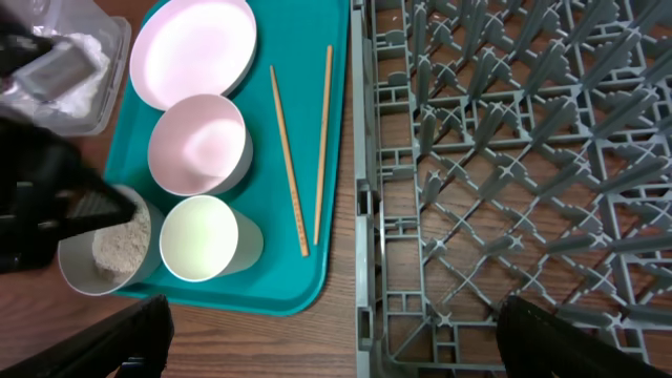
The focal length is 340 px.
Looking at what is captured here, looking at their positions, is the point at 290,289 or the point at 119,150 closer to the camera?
the point at 290,289

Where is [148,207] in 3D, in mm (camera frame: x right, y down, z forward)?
(-199, 22, 367)

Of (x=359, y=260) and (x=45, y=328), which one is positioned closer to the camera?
(x=359, y=260)

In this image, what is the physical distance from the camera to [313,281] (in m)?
0.35

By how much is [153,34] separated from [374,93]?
1.080ft

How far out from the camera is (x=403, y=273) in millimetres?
336

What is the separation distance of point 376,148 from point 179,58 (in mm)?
313

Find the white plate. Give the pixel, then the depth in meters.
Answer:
[194,47], 0.467 meters

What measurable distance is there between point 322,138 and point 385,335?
213mm

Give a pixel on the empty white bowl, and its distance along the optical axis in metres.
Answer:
[200, 142], 0.413 metres

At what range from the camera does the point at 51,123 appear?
0.47m

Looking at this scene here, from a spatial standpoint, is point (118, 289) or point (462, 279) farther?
point (118, 289)

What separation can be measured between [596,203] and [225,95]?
0.41 meters

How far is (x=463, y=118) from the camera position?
0.35m

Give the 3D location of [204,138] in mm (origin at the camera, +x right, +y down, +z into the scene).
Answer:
(-156, -60, 413)

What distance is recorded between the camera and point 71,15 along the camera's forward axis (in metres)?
0.42

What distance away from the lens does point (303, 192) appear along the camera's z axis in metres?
0.38

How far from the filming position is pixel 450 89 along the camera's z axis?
0.37m

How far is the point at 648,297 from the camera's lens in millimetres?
279
